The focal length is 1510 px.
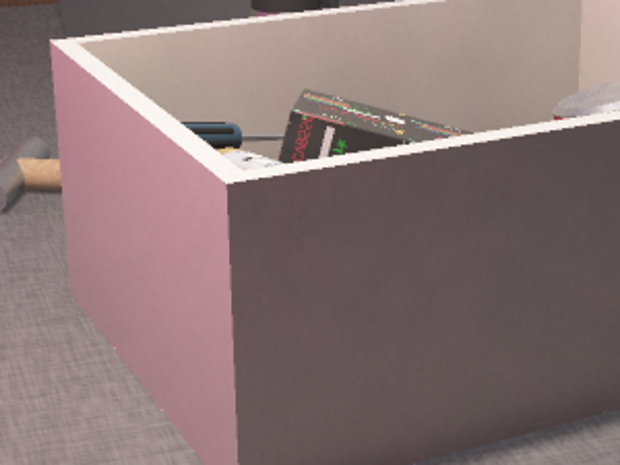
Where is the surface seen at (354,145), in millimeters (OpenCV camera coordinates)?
(26, -50, 871)

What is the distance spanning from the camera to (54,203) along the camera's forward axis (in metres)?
1.17

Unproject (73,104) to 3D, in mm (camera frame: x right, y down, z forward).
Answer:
(-142, -77, 915)

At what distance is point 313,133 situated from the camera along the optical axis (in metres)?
0.87

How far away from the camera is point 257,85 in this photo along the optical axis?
99.6 cm

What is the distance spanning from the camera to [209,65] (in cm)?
97.7

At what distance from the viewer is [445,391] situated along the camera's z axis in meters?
0.78

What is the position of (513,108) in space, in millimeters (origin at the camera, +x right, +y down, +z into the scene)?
(148, -90, 1086)

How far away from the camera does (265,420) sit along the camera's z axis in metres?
0.74

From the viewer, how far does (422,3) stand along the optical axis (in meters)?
1.03

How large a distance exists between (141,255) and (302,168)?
16.3cm

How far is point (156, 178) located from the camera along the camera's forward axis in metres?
0.79

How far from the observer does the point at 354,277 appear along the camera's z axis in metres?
0.73
